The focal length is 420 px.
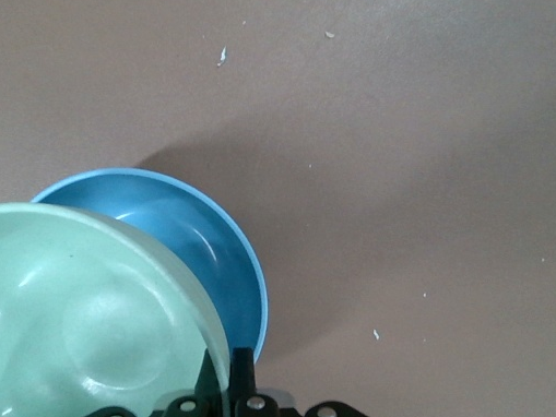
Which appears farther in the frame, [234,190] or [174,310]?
[234,190]

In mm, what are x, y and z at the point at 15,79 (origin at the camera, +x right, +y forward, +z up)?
(-148, 231, 73)

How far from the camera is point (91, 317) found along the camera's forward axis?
0.607ft

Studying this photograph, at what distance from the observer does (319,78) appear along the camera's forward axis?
23.3 centimetres

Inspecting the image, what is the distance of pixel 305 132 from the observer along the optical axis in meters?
0.24

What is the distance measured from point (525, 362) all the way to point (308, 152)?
187mm

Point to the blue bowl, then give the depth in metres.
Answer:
[197, 241], 0.234 metres

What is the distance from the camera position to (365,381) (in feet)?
0.87

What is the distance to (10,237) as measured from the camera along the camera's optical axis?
6.03 inches

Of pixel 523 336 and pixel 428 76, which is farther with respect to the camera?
pixel 523 336

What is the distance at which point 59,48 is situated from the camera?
229 millimetres

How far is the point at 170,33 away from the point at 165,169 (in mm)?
74

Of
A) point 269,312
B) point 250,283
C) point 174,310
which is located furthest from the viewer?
point 269,312

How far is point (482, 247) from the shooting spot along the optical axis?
25.0 centimetres

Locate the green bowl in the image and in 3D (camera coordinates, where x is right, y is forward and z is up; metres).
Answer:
[49,323], at (-0.101, 0.181, -0.051)

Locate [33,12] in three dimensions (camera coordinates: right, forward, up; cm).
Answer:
(-13.4, 22.6, 10.8)

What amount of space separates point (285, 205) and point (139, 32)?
0.411ft

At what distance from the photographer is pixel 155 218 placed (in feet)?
0.76

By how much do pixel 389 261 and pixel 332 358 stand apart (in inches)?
2.77
